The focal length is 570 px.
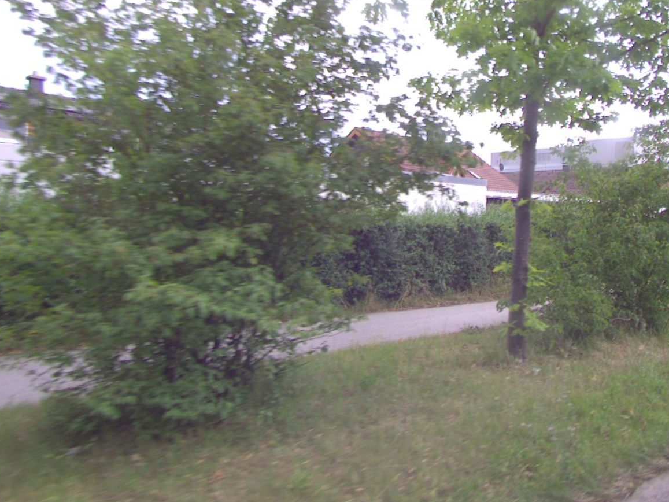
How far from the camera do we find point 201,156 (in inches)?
153

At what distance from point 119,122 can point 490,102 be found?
370 centimetres

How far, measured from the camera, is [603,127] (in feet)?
20.4

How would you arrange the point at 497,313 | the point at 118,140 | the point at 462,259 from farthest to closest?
the point at 462,259 → the point at 497,313 → the point at 118,140

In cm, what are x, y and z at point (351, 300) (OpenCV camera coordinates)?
(37, 96, 1163)

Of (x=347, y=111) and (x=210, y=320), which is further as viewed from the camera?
(x=210, y=320)

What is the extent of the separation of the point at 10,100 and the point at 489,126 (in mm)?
4818

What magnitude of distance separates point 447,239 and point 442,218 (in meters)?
0.74

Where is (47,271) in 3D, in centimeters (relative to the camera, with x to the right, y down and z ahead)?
(-179, 12, 383)

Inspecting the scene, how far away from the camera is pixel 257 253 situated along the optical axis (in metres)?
4.14

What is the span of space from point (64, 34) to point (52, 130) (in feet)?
3.85

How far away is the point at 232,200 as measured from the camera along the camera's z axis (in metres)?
3.88

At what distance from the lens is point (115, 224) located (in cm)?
377

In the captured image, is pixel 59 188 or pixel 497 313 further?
pixel 497 313

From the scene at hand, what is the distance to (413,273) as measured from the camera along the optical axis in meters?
11.9

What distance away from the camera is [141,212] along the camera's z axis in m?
3.81

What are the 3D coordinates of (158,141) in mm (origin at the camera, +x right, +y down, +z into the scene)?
(-1067, -648, 3614)

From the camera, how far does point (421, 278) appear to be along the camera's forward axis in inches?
479

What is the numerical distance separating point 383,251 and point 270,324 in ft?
9.08

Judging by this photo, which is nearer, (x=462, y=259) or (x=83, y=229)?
(x=83, y=229)

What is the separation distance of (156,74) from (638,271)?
5991 mm

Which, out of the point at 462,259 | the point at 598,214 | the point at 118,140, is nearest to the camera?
the point at 118,140

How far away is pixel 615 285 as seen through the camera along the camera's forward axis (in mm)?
7062
